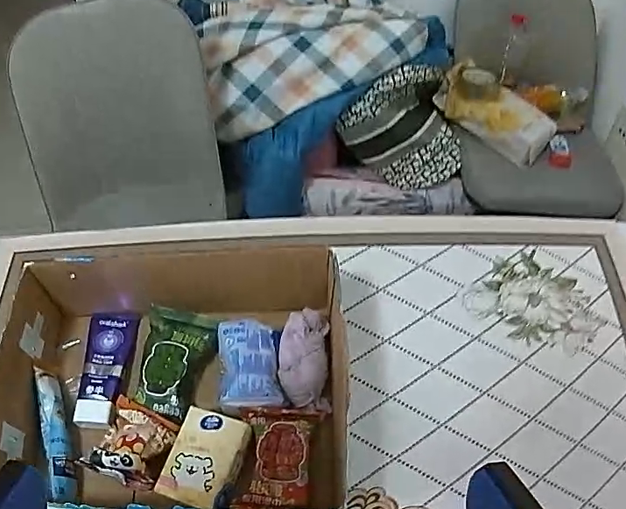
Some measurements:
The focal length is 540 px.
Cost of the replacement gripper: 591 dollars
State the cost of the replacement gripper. 591 dollars
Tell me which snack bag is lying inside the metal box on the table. The box is cardboard, not metal; it holds several snack bags.
Camera-to-open cardboard box near [12, 351] range, in centimeters? Answer in a sentence. The depth is 48.4 cm.
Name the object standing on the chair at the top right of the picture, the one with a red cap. It is a clear plastic bottle.
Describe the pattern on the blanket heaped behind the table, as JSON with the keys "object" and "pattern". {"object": "blanket", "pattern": "plaid"}
